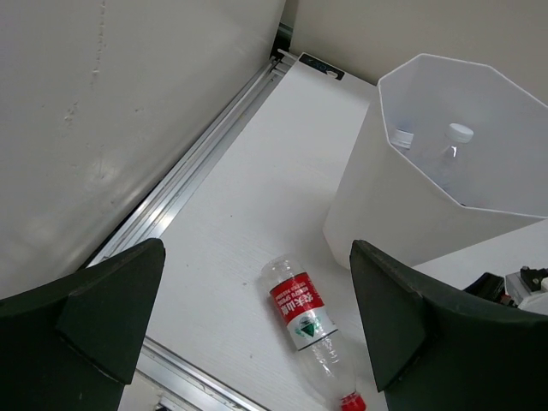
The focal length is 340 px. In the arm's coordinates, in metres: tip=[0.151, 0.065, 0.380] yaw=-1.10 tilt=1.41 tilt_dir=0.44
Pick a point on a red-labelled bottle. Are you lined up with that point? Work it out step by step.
Red-labelled bottle: pixel (301, 315)
Where the gripper would land if it went straight down: (216, 350)
Error right in the image ≈ 0.109 m
Error up in the image ≈ 0.042 m
Image right, in the arm's axes = (cos(yaw), sin(yaw)) = (cos(-1.10), sin(-1.10)) = (0.454, -0.891)
Image up, in the arm's axes = (-sin(yaw), cos(yaw)) = (0.891, 0.454)
Move = error right × image right + error up × image up = 0.109 × (0.454, -0.891) + 0.042 × (0.891, 0.454) = (0.087, -0.078) m
New position = tip + move = (0.151, 0.065) + (0.087, -0.078) = (0.238, -0.013) m
Length of the move = √(0.087² + (-0.078)²) = 0.117 m
Lined up (within 0.02 m)? 0.117 ≥ 0.02, so no
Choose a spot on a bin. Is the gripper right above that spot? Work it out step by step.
Bin: pixel (402, 214)
Where the gripper would land if it went straight down: (216, 350)
Error right in the image ≈ 0.175 m
Error up in the image ≈ 0.113 m
Image right, in the arm's axes = (cos(yaw), sin(yaw)) = (cos(-1.10), sin(-1.10)) = (0.454, -0.891)
Image up, in the arm's axes = (-sin(yaw), cos(yaw)) = (0.891, 0.454)
Move = error right × image right + error up × image up = 0.175 × (0.454, -0.891) + 0.113 × (0.891, 0.454) = (0.180, -0.105) m
New position = tip + move = (0.151, 0.065) + (0.180, -0.105) = (0.331, -0.040) m
Length of the move = √(0.180² + (-0.105)²) = 0.208 m
Lined up (within 0.02 m)? 0.208 ≥ 0.02, so no
